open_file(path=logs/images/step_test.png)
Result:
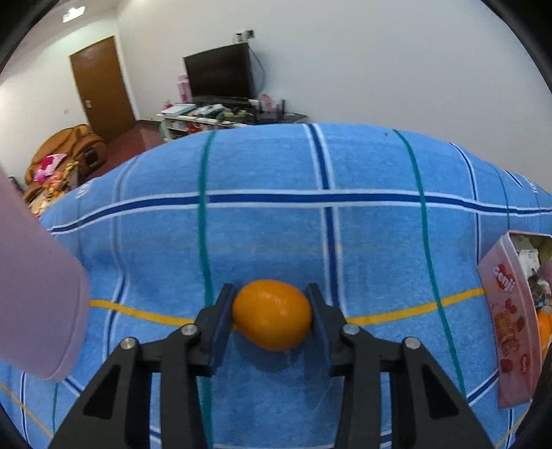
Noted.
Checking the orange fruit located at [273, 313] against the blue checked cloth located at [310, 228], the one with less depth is the orange fruit.
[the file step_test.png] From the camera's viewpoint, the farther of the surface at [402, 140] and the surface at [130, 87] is the surface at [130, 87].
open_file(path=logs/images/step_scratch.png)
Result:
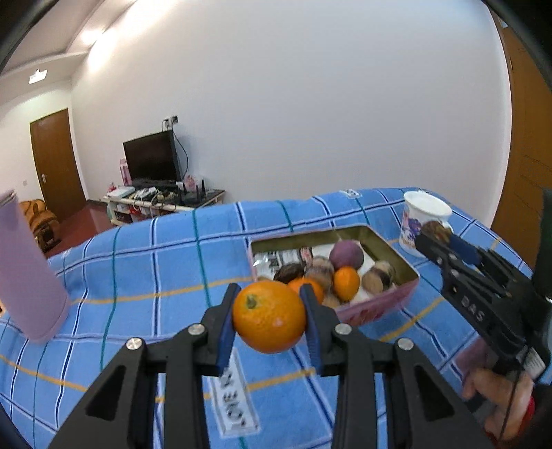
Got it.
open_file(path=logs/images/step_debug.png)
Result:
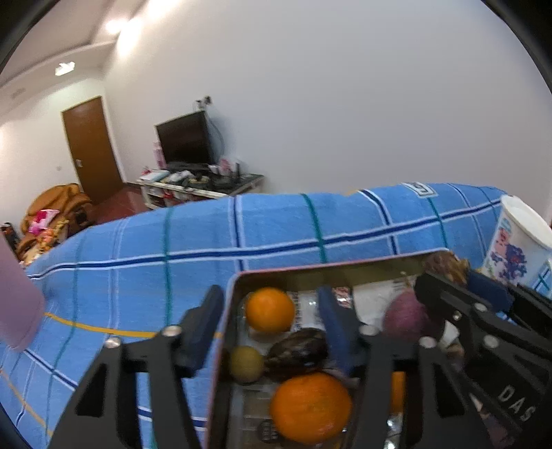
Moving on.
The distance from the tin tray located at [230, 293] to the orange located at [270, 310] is 3 cm.
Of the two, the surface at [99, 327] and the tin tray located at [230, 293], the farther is the surface at [99, 327].
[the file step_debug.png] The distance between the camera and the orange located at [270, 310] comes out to 14 cm.
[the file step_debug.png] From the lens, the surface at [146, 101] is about 179 cm away.
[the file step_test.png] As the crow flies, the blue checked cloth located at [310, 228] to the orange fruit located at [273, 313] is 6 cm.
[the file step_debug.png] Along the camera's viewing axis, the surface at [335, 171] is 116 cm out.
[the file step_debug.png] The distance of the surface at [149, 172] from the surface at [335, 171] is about 199 cm.
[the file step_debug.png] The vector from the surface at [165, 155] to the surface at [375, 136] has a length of 188 cm.
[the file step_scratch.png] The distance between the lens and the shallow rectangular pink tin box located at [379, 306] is 21 cm.
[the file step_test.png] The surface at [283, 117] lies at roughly 119 cm from the camera.
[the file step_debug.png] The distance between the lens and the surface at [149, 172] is 203 cm.
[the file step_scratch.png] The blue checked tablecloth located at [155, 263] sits 30 cm from the camera.
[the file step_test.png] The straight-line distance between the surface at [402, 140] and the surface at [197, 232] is 17 cm.
